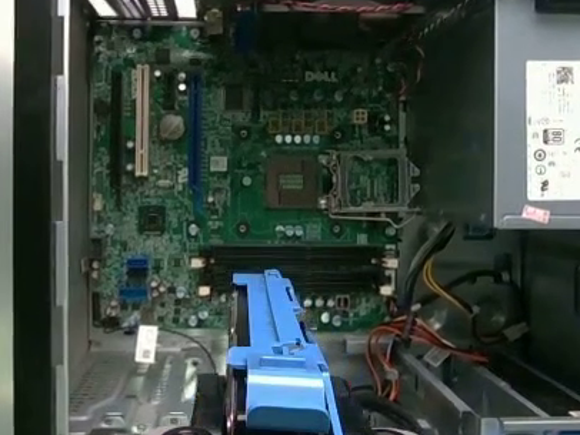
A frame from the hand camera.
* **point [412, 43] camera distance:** 0.443 m
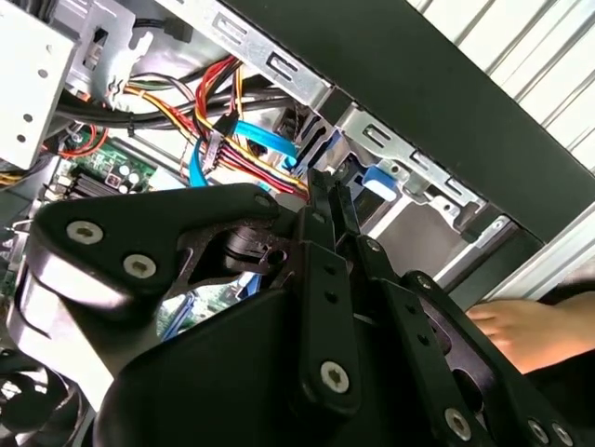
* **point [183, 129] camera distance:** 0.238 m
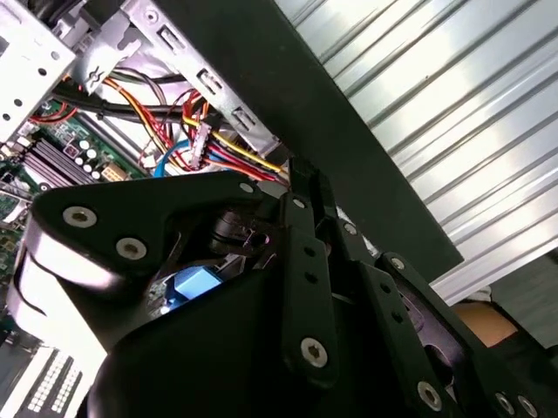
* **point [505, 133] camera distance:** 0.359 m
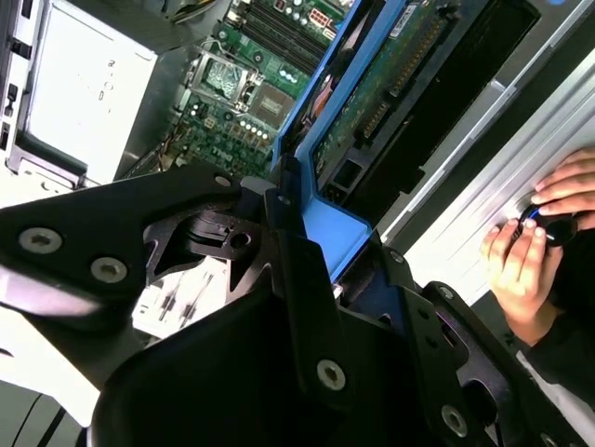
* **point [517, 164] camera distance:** 0.471 m
